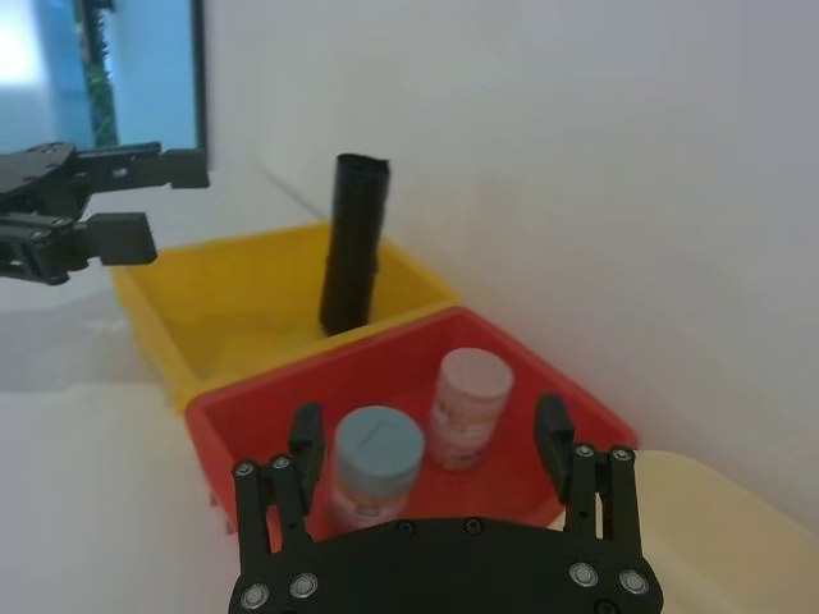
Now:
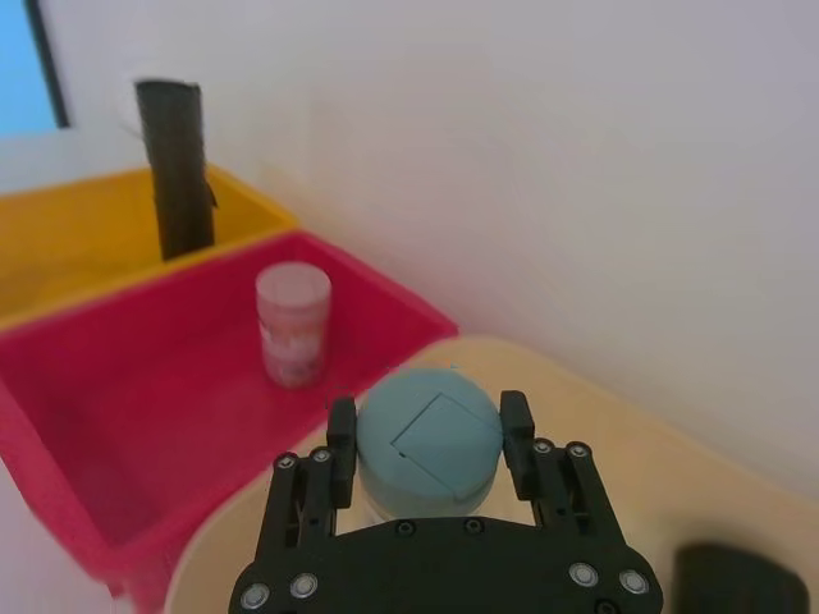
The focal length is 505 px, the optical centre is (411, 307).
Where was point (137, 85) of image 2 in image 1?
[337, 157]
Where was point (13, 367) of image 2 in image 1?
[215, 428]
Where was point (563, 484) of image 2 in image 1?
on the gripper
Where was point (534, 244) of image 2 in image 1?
[722, 357]
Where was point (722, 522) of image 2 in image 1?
out of view
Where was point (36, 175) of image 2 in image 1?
[192, 216]
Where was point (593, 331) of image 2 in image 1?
[782, 457]
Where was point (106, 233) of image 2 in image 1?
[264, 284]
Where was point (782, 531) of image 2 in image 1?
out of view
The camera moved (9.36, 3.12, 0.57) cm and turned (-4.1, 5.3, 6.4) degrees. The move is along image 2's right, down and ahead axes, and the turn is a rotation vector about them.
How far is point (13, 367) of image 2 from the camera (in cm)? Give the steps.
In image 1: (215, 428)
Lens distortion: small
Without the rotation = (215, 428) rotated by (4.1, -5.3, -6.4) degrees = (176, 419)
Disparity in x = 176 - 13 = 163 px
Pixels from centre = 176 - 411 = -235 px
Depth = (focal length * move right - pixels from centre * move ahead) / disparity = (505 * 9.36 - (-235) * 0.57) / 163 = (4726.8 - (-133.95)) / 163 = 4860.75 / 163 = 29.8 cm
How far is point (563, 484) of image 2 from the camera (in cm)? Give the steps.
In image 1: it moves with the camera, so can't triangulate
Estimated depth ≈ 14.2 cm
